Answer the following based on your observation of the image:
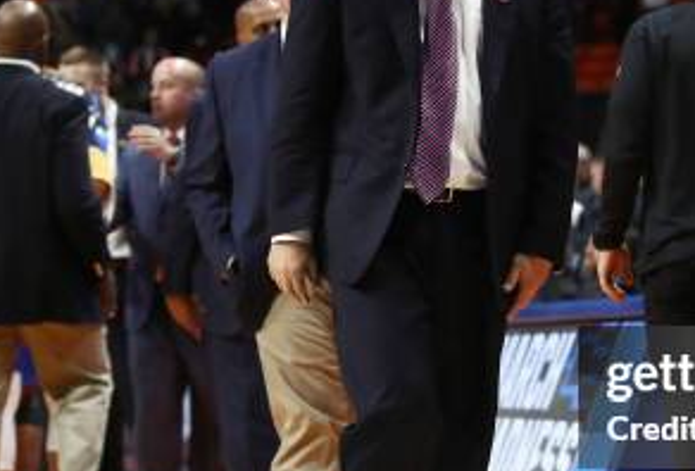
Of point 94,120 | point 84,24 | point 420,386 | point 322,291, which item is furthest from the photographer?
point 84,24

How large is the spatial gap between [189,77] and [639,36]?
3.46 meters

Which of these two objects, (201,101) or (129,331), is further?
(129,331)

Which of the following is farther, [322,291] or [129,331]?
[129,331]

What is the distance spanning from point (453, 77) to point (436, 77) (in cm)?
4

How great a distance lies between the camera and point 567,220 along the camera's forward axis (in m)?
5.76

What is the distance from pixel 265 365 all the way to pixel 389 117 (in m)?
1.55

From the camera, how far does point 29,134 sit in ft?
27.9

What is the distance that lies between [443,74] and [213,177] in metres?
2.11

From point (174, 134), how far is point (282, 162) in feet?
13.9

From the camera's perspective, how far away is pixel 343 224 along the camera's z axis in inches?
219

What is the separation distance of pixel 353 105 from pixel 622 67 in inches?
50.9

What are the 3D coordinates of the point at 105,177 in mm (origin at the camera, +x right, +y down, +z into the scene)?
(-1002, -242, 9669)

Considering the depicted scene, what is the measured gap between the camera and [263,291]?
6.84 m

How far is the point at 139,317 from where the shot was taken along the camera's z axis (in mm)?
9962

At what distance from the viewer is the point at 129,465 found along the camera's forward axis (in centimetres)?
1406

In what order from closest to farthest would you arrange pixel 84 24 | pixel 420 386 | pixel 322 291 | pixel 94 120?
pixel 420 386 < pixel 322 291 < pixel 94 120 < pixel 84 24

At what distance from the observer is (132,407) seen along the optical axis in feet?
35.5

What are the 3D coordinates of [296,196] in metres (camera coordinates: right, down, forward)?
(-0.12, -0.09, 5.61)

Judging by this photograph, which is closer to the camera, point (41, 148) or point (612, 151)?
point (612, 151)

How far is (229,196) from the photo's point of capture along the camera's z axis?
7570 millimetres

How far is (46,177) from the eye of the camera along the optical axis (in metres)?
8.52

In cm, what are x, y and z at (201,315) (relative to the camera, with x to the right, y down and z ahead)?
(-57, 31, 914)
